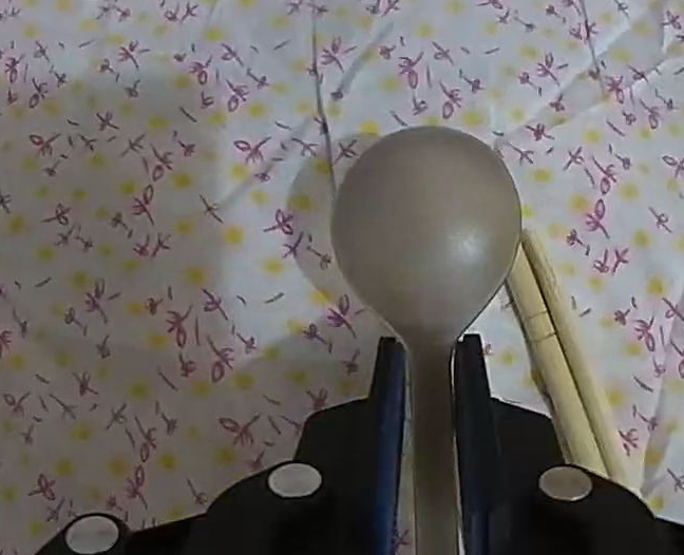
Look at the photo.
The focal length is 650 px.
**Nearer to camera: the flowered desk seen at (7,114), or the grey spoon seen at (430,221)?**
The grey spoon

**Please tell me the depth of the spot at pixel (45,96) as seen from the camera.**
0.157 m

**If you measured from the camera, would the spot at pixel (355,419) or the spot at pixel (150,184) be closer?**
The spot at pixel (355,419)

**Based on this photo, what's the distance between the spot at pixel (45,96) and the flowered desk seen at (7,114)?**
0.012 m

